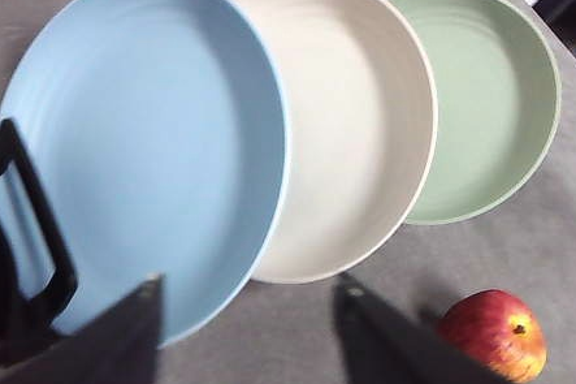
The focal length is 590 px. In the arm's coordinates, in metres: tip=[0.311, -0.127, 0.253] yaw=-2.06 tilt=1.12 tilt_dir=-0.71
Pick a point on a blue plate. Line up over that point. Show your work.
Blue plate: pixel (144, 141)
Spot straight below the gripper: below the picture
Gap right in the picture ≈ -0.004 m
Gap up in the picture ≈ 0.170 m
Picture right, in the arm's axes = (cos(yaw), sin(yaw)) = (cos(-2.06), sin(-2.06)) = (-0.470, -0.883)
Picture up, in the arm's axes = (-sin(yaw), cos(yaw)) = (0.883, -0.470)
Move = gap right × picture right + gap up × picture up = -0.004 × (-0.470, -0.883) + 0.170 × (0.883, -0.470) = (0.152, -0.076) m
Target = tip + move = (0.311, -0.127) + (0.152, -0.076) = (0.463, -0.203) m
Distance to move = √(0.152² + (-0.076)²) = 0.170 m
Lined up already (within 0.02 m)? 0.170 ≥ 0.02, so no
